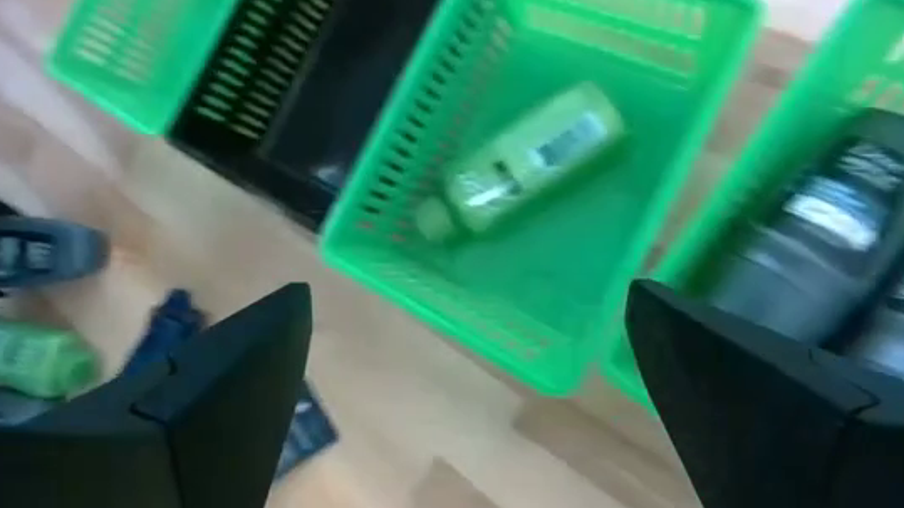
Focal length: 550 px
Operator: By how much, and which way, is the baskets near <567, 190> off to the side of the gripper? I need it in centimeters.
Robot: Right by 4.9 cm
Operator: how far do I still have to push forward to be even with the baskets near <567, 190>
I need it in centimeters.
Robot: ~13.2 cm
